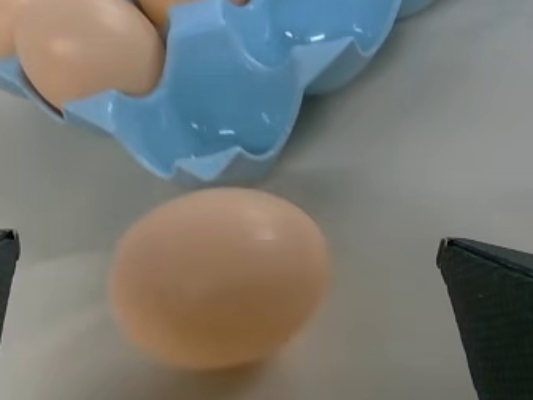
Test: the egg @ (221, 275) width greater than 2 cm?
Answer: Yep.
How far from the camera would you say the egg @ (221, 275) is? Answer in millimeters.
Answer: 121 mm or so.
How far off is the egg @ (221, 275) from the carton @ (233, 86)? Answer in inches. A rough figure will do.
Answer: Around 3 in.
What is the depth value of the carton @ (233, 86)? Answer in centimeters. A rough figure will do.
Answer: Depth: 18 cm.
